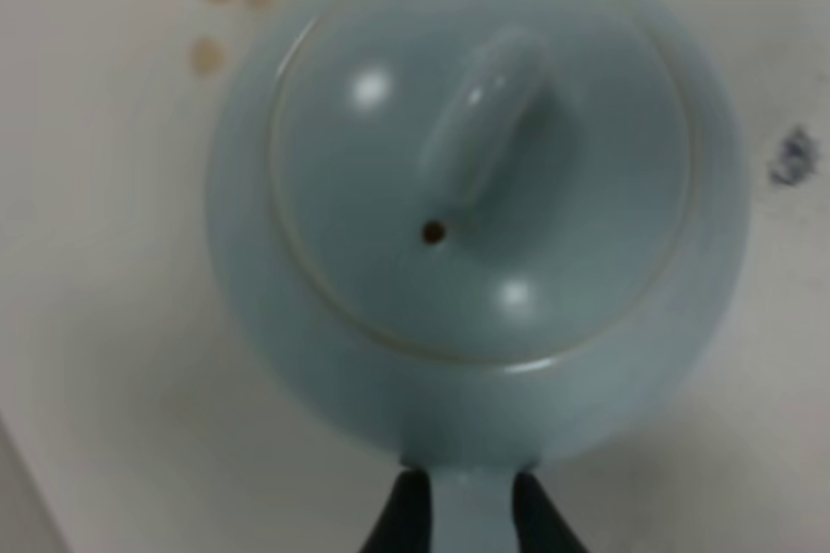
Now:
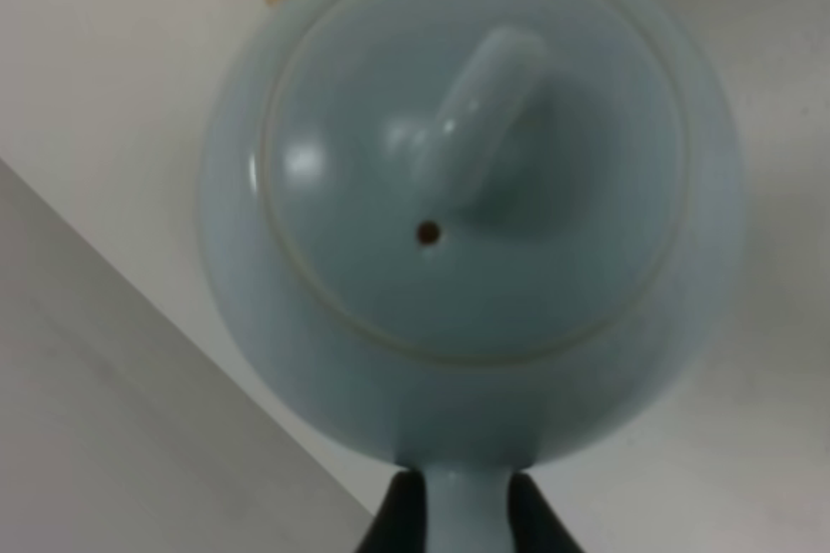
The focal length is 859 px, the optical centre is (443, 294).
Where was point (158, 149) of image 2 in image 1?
[6, 93]
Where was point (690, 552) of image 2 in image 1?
out of view
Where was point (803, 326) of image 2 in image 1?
[617, 440]
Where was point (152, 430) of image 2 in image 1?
out of view
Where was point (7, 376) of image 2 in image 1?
out of view
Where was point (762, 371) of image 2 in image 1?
[566, 482]
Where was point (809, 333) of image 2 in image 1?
[621, 449]
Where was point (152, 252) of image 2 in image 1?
out of view
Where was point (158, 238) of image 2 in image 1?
out of view
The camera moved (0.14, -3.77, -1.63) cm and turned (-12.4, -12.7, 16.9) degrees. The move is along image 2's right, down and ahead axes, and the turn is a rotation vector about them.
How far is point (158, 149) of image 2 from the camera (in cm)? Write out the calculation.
Match in image 1: (6, 93)
Lens distortion: small
Without the rotation = (6, 93) rotated by (12.4, 12.7, -16.9) degrees = (142, 23)
Parallax in y = 23 − 149 = -126 px
Pixels from centre = 23 − 294 = -271 px
Depth = (focal length × move down − pixels from centre × move ahead) ÷ parallax = (859 × (-3.77) − (-271) × (-1.63)) ÷ (-126) = (-3238.43 − 441.73) ÷ (-126) = -3680.16 ÷ (-126) = 29.2 cm
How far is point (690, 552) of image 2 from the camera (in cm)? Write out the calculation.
Match in image 1: out of view, so can't triangulate
Depth ≈ 28.5 cm
